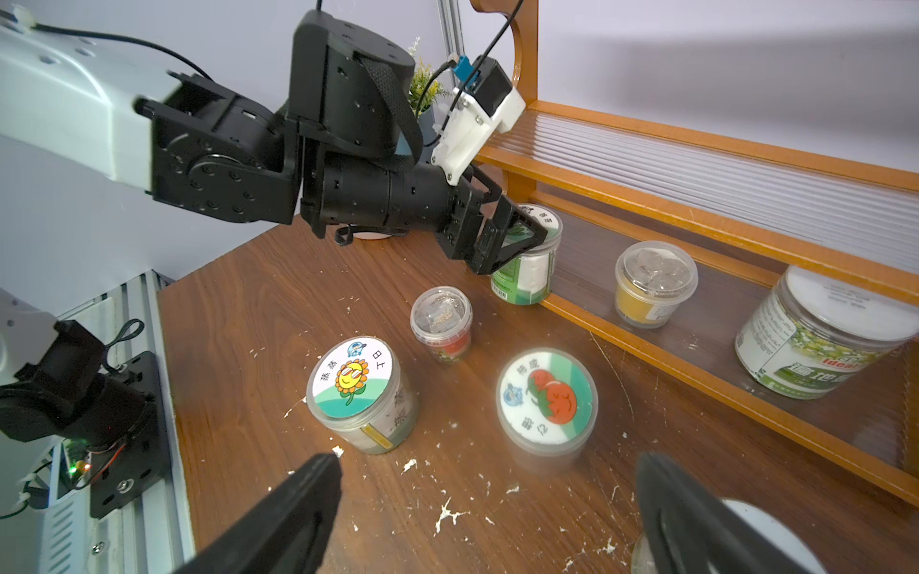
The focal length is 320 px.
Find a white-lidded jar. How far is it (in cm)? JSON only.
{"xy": [362, 399], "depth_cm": 29.2}
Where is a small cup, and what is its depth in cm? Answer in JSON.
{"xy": [442, 309], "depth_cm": 38.5}
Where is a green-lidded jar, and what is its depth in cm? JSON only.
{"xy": [521, 281], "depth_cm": 39.0}
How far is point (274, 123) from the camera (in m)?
0.235
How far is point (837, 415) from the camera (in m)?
0.306
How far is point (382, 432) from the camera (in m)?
0.317
